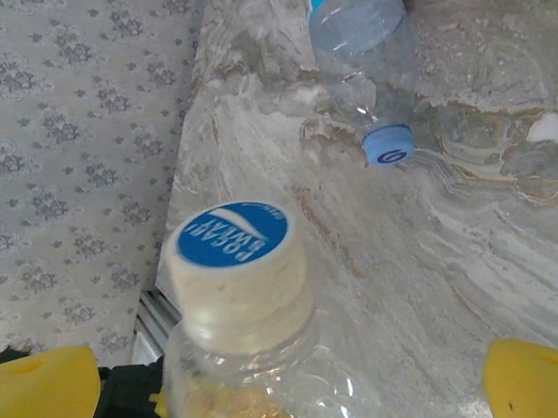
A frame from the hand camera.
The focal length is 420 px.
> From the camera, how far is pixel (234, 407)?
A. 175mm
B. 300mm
A
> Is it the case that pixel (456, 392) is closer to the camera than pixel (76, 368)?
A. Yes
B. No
B
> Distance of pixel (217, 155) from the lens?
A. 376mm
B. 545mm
B
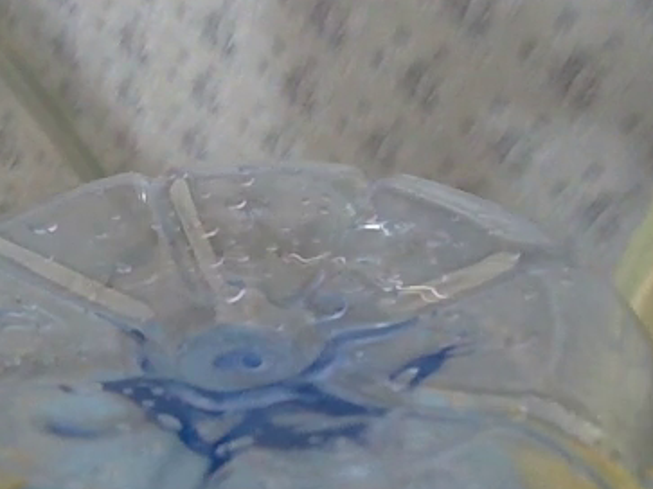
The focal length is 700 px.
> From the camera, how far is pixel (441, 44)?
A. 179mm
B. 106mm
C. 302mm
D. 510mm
D
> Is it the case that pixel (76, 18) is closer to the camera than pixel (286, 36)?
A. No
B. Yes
A
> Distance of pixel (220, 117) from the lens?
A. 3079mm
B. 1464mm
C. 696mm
C
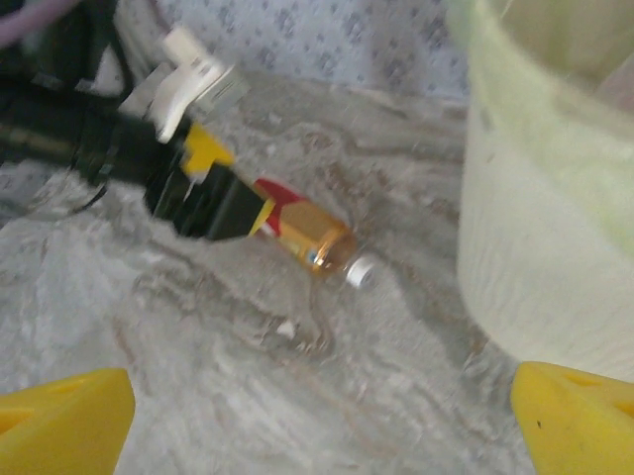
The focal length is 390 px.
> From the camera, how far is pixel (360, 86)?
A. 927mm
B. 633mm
B
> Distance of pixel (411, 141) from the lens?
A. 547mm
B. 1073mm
A
